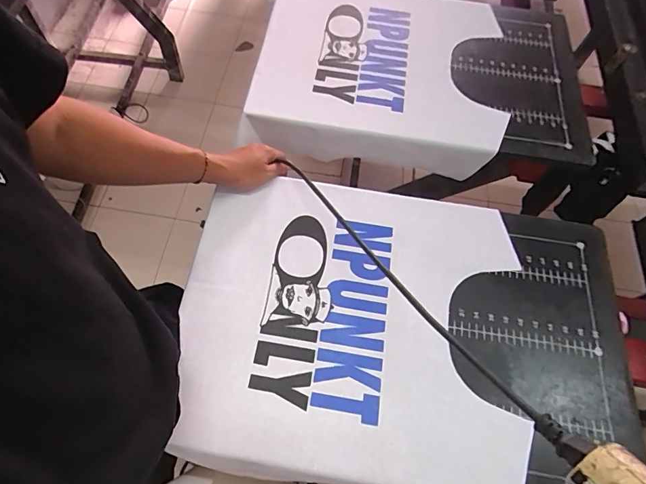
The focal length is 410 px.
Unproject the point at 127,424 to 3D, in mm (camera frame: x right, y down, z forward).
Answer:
(-161, 150, 322)

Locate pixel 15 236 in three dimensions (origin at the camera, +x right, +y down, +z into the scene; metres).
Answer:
(-0.172, -0.003, 0.217)

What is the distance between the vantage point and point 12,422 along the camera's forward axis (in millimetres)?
224

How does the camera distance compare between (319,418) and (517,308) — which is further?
(517,308)

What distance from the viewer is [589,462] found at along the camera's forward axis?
25.8cm

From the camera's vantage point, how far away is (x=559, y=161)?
71.8 centimetres

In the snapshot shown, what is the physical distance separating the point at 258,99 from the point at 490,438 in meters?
0.636

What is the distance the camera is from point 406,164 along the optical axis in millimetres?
762

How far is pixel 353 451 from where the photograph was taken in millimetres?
476

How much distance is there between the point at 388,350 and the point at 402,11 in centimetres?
72.2

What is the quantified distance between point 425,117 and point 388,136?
0.087 m

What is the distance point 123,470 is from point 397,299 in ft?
1.248

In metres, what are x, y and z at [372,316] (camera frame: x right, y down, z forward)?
(0.067, 0.103, 0.557)

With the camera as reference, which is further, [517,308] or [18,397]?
[517,308]

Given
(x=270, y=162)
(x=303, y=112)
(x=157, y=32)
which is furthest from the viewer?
(x=157, y=32)

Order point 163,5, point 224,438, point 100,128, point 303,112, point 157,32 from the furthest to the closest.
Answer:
point 163,5
point 157,32
point 303,112
point 224,438
point 100,128

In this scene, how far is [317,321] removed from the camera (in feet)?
1.796

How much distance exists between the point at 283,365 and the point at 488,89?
0.650 meters

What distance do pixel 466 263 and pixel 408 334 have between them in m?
0.142

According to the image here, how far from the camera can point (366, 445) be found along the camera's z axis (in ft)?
1.572

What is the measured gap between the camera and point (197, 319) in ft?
1.755

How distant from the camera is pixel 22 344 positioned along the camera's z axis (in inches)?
8.80

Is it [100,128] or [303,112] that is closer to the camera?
[100,128]
